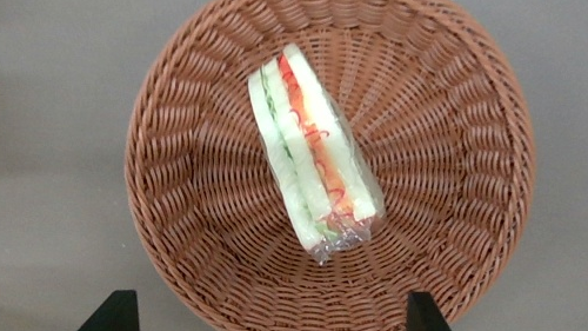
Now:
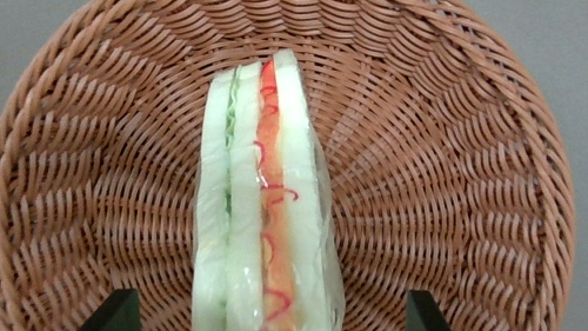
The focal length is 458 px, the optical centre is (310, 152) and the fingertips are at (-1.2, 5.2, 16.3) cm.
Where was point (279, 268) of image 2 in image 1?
[331, 175]
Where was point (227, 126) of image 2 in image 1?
[270, 107]
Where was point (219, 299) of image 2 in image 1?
[302, 205]
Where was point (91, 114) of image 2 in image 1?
[176, 132]
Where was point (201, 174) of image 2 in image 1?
[264, 141]
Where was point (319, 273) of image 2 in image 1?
[355, 171]
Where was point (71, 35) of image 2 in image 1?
[152, 84]
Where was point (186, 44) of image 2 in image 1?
[221, 63]
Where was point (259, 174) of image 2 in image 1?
[300, 129]
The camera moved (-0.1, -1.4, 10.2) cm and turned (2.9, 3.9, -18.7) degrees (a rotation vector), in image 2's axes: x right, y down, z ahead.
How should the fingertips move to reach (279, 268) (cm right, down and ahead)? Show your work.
In image 1: (331, 175)
Lens distortion: small
Without the rotation = (331, 175) rotated by (-2.9, -3.9, 18.7) degrees = (288, 198)
Shift in y = 198 - 268 = -70 px
Pixels from centre = 198 - 152 = 46 px
Depth = (focal length * move down - pixels from centre * move ahead) / shift = (458 * (-1.4) - 46 * 10.2) / (-70) = (-641.2 - 469.2) / (-70) = -1110.4 / (-70) = 15.9 cm
Right of the camera = (x - centre x) * depth / focal length = (279 - 310) * 15.9 / 458 = -1.1 cm
Down from the camera = (y - centre y) * depth / focal length = (268 - 152) * 15.9 / 458 = 4.0 cm
From the fingertips = (right, down, depth) - fingertips = (-1.1, 4.0, 15.9) - (-1.2, 5.2, 16.3) = (0.1, -1.2, -0.4) cm
Between the fingers? maybe
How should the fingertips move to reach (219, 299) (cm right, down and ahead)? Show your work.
In image 1: (302, 205)
Lens distortion: small
Without the rotation = (302, 205) rotated by (-2.9, -3.9, 18.7) degrees = (251, 218)
Shift in y = 218 - 299 = -81 px
Pixels from centre = 218 - 152 = 66 px
Depth = (focal length * move down - pixels from centre * move ahead) / shift = (458 * (-1.4) - 66 * 10.2) / (-81) = (-641.2 - 673.2) / (-81) = -1314.4 / (-81) = 16.2 cm
Right of the camera = (x - centre x) * depth / focal length = (219 - 310) * 16.2 / 458 = -3.2 cm
Down from the camera = (y - centre y) * depth / focal length = (299 - 152) * 16.2 / 458 = 5.2 cm
From the fingertips = (right, down, depth) - fingertips = (-3.2, 5.2, 16.2) - (-1.2, 5.2, 16.3) = (-2.0, 0.0, -0.1) cm
Between the fingers? maybe
